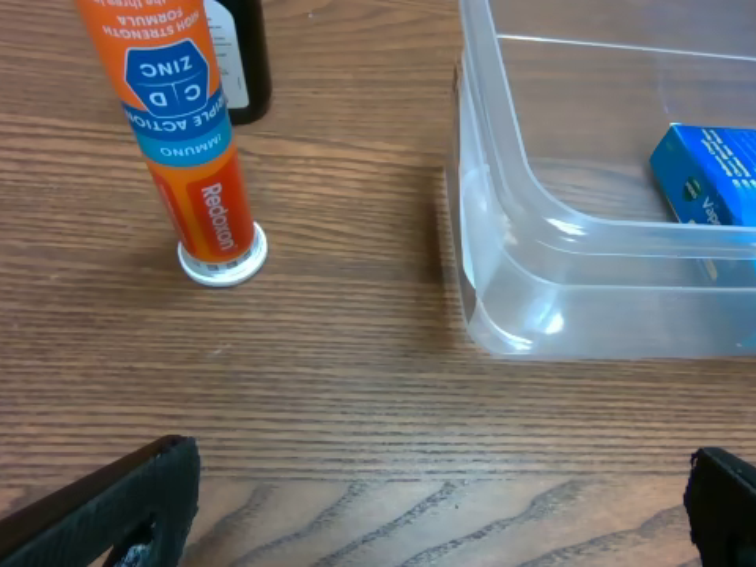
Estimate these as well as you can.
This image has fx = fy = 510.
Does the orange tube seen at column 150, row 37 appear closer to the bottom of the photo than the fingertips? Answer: No.
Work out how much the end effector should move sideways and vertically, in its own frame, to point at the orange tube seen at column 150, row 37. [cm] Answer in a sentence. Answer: In the end effector's frame, pointing the fingers straight at the orange tube seen at column 150, row 37 calls for a shift of 6.7 cm to the left and 7.2 cm up.
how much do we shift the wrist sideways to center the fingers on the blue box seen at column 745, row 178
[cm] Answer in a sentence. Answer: Laterally, the blue box lies away from the gripper tips by 14.1 cm to the right.
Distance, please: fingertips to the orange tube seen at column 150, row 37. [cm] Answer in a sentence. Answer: Distance from the claw tips to the orange tube is estimated at 11.5 cm.
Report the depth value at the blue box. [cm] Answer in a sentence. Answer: The estimated depth of the blue box from the camera is 23.6 cm.
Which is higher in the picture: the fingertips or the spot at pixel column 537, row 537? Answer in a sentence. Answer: The fingertips are higher in the picture.
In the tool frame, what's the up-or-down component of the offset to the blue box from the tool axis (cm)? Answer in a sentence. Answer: On the wrist cam picture, the blue box is away from where the fingers aim, vertically, by 1.3 cm up.
